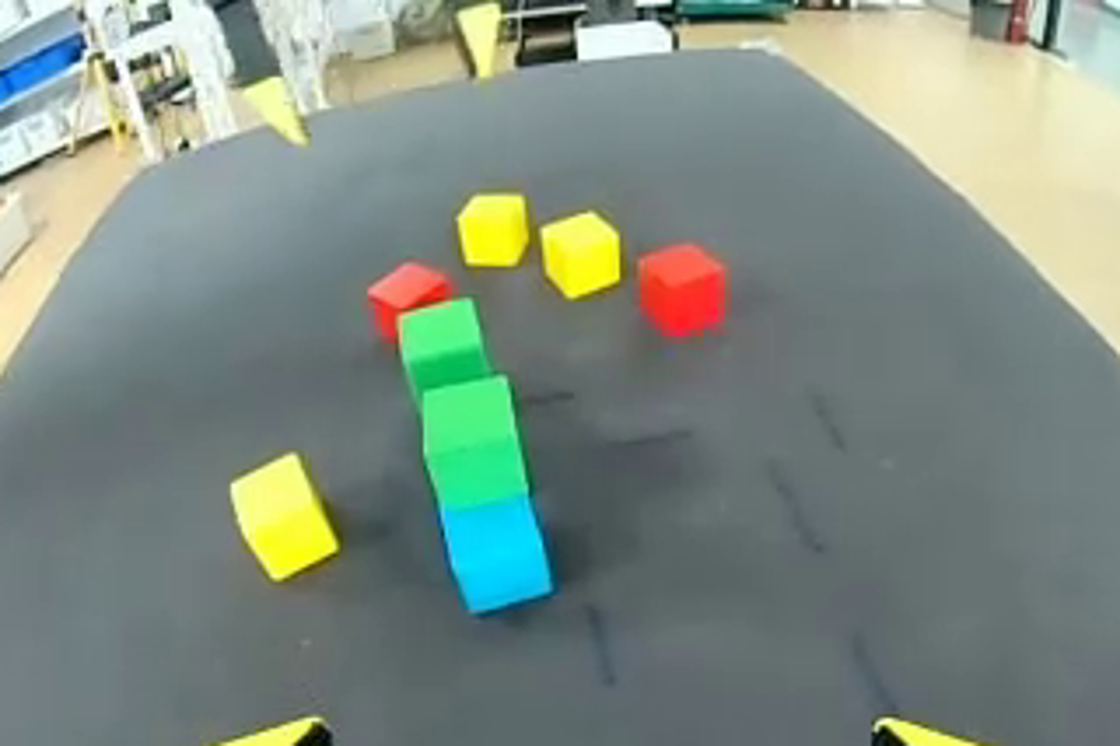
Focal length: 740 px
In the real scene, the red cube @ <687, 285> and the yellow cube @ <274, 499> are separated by 201 millimeters, point to point.
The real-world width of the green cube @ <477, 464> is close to 30 millimeters.
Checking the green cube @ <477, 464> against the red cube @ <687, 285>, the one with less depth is the green cube.
